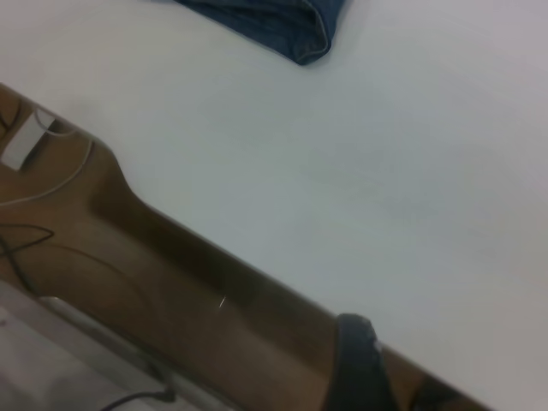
How far is the pants at pixel [283, 21] from where the picture was taken? Tell me briefly. Its depth is about 42.4 cm.
If I'm looking through this camera, how far away is the point at [527, 265]? Tell me briefly. It's roughly 37.3 cm from the lens.
ok so the point at [171, 327] and the point at [284, 258], which one is further away from the camera in this shot
Tell me briefly. The point at [171, 327] sits farther back.
Estimate, in the real 3D scene, the distance from the pants at pixel [283, 21] to the point at [171, 327]. Tell me briefly. approx 89.1 cm
distance camera the point at [99, 317]
Tell me briefly. Roughly 119.7 cm from the viewpoint.
Is distance camera to the point at [455, 284] smaller than 66 cm? True or false? True.
If I'm looking through this camera, how far away is the point at [352, 230]? Tell me briefly. It's roughly 38.7 cm from the lens.
